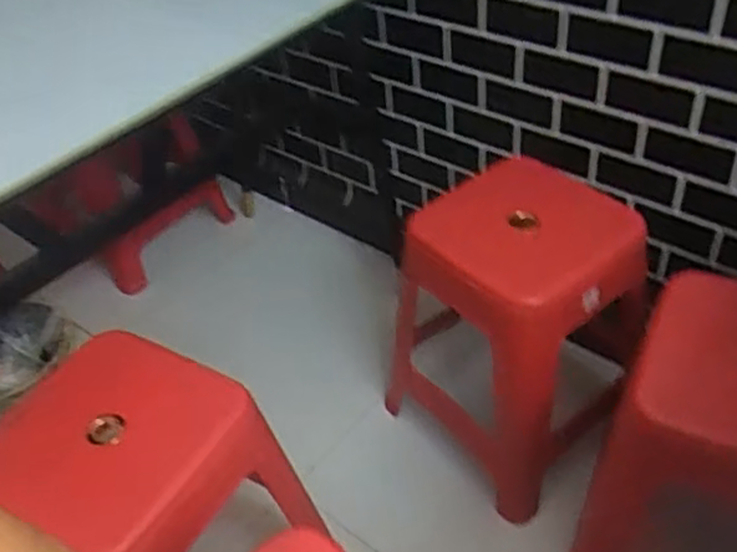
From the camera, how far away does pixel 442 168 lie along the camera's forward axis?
5.162ft

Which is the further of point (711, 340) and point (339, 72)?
point (339, 72)

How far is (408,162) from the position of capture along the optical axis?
62.49 inches

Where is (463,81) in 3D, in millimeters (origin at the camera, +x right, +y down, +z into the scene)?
(183, -375, 1443)

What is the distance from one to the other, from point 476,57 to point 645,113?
0.35 meters

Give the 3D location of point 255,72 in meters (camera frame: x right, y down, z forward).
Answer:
(-0.255, -0.461, 1.696)

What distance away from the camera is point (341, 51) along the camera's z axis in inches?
61.16

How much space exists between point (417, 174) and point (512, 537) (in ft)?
2.47

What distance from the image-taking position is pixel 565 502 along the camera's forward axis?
1.20 meters

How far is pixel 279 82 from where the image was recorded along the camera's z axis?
1.72 meters

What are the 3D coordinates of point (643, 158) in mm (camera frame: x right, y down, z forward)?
(438, -188, 1197)

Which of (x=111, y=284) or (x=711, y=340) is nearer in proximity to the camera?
(x=711, y=340)

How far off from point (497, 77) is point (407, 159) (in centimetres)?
27.5

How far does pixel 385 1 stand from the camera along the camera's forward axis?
54.20 inches

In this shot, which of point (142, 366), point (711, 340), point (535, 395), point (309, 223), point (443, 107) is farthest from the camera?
point (309, 223)

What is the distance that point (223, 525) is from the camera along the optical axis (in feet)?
4.05

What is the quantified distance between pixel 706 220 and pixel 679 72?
24.3 cm

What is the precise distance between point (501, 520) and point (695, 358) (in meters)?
0.51

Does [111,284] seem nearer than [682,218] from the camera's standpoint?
No

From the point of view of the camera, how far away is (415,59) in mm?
1454

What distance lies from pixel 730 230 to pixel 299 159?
41.60 inches

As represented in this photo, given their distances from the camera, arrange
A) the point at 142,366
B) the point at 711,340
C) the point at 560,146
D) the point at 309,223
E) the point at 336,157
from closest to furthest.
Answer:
1. the point at 711,340
2. the point at 142,366
3. the point at 560,146
4. the point at 336,157
5. the point at 309,223

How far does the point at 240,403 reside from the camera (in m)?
1.00
